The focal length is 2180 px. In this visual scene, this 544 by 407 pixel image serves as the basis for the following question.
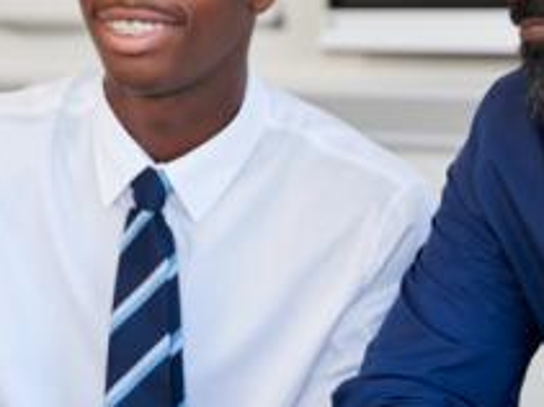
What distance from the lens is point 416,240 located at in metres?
2.04

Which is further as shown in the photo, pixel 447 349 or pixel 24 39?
pixel 24 39

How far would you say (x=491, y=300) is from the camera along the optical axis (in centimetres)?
182

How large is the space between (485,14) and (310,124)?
2587 millimetres

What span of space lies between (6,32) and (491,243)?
3.82 metres

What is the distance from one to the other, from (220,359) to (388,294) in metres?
0.17

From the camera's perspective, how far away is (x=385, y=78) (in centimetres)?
488

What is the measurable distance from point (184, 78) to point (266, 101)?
10 centimetres

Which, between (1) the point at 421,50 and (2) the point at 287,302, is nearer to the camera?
(2) the point at 287,302

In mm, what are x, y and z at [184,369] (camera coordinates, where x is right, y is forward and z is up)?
(-81, 2007, -153)

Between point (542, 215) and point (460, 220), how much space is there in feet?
0.28

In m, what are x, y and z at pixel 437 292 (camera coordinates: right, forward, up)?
(0.14, 1.82, -0.07)

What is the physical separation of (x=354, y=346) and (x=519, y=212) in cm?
26

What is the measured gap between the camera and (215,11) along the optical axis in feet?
6.84

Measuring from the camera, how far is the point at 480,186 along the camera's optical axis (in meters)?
1.85

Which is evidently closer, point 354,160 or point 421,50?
point 354,160

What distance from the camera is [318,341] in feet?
6.60

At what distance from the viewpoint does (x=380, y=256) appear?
6.65 ft

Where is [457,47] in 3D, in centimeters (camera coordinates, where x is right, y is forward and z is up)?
(40, 470, 33)

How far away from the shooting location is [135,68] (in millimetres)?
2064

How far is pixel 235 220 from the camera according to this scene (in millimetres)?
2061
